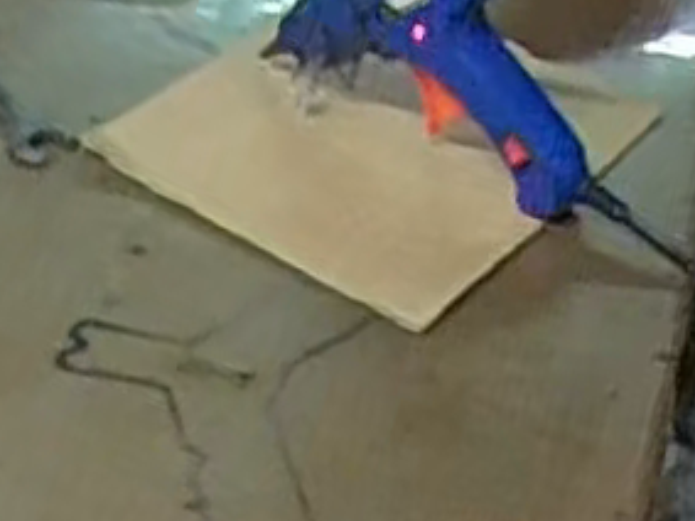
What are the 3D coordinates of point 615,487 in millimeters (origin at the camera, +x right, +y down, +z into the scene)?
(79, 67, 462)

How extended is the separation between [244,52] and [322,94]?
0.05m

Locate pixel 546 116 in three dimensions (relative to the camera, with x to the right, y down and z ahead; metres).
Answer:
(0.071, -0.051, 0.556)

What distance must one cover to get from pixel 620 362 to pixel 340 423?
0.310ft

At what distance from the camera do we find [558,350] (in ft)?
1.68

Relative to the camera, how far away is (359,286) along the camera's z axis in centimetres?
53.0

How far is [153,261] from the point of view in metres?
0.55

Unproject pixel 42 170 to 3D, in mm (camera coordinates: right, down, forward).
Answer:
(-111, -33, 580)

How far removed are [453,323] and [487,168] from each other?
78 millimetres

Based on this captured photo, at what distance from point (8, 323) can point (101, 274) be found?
3.7 centimetres

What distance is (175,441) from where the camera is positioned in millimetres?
477

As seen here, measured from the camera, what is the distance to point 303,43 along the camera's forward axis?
0.60m

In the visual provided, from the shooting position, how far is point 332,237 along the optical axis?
0.55m

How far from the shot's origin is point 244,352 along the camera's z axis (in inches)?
19.90

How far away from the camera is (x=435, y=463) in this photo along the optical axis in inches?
18.75

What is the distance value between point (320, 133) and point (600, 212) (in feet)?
0.39

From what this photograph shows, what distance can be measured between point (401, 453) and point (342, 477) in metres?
0.02

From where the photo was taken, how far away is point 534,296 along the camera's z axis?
0.53 metres
